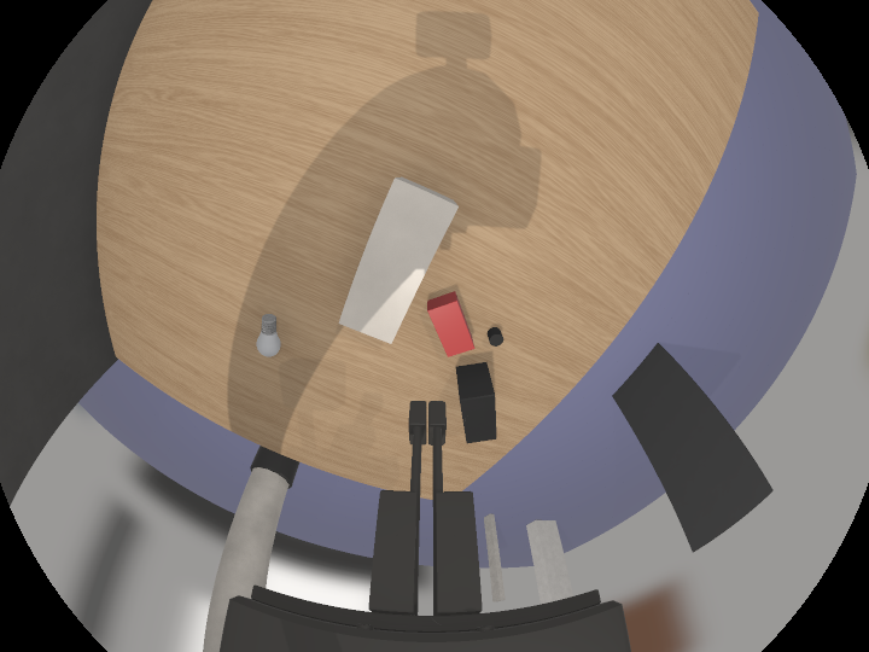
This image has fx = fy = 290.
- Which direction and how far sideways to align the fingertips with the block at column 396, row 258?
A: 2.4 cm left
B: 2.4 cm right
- A: 2.4 cm left
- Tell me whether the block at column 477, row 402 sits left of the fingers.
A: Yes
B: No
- B: No
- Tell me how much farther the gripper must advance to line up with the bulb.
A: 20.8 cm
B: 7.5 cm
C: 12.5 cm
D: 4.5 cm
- C: 12.5 cm
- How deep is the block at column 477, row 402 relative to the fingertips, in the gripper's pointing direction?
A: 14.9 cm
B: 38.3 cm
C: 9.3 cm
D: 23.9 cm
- C: 9.3 cm
